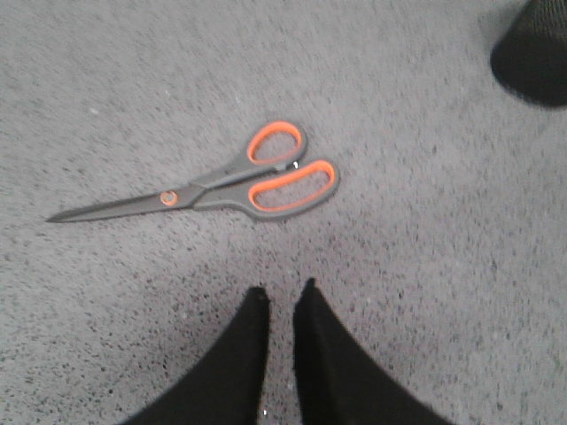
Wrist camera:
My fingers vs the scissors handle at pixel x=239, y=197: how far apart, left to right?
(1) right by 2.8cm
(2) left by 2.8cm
(2)
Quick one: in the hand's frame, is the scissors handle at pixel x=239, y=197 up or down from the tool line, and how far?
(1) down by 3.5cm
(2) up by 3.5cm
(1)
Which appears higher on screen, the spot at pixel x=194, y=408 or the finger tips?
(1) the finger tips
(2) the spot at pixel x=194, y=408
(1)
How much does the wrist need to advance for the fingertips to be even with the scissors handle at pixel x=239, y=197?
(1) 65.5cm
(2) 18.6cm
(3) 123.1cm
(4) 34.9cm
(2)
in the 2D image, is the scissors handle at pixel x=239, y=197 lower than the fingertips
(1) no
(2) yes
(1)
